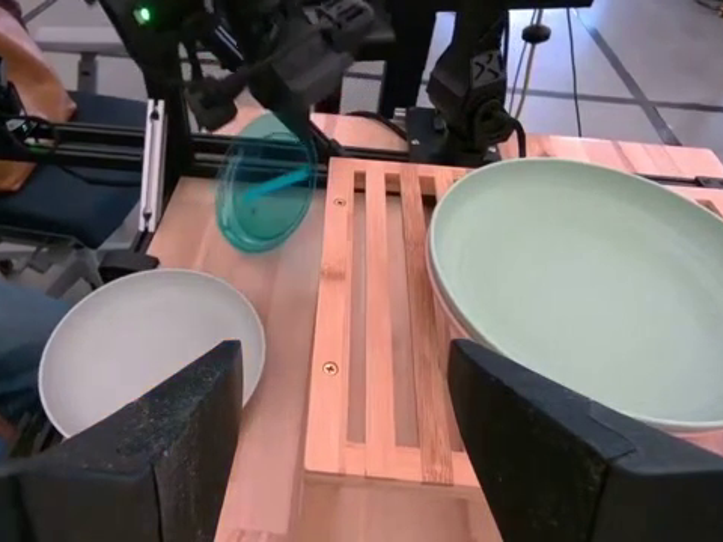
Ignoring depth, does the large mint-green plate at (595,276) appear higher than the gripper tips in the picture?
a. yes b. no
a.
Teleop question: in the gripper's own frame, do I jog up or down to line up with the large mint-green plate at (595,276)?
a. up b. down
b.
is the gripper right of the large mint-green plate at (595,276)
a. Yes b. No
b.
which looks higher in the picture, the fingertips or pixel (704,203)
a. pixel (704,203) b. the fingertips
a.
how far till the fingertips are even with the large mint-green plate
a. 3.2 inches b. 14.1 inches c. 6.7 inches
c.
